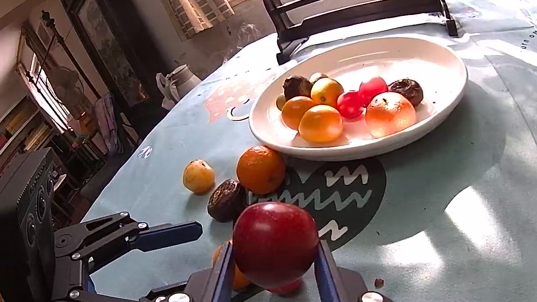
### When shrinking the frame from the right edge only, which survives the crop longest, the red cherry tomato at (374, 87) or the red apple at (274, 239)?
A) the red apple
B) the red cherry tomato
A)

### Reading the photo as a north-up map, which of the red cherry tomato at (374, 87) or the red apple would you reach first when walking in from its northern edge?
A) the red cherry tomato
B) the red apple
A)

### In the camera image, the red apple is absent from which side of the red cherry tomato at (374, 87): left or right?
A) right
B) left
A)

